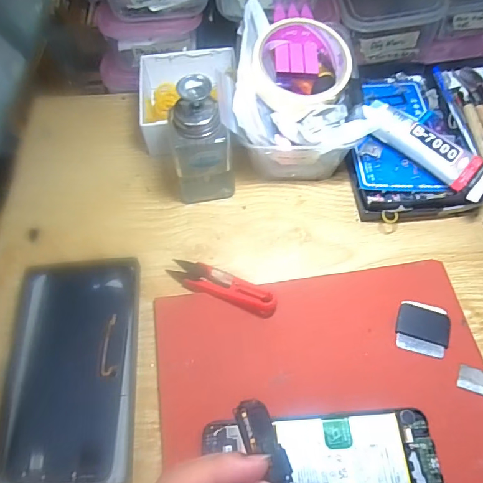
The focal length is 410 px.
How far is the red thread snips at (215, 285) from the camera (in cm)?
35.1
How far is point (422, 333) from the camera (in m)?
0.33
